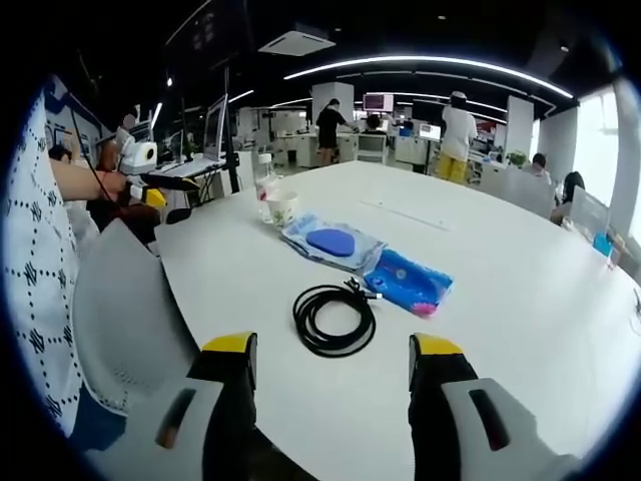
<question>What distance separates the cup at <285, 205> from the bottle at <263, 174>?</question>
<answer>4 inches</answer>
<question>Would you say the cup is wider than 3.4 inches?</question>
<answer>no</answer>
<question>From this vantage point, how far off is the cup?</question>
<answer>18 inches</answer>
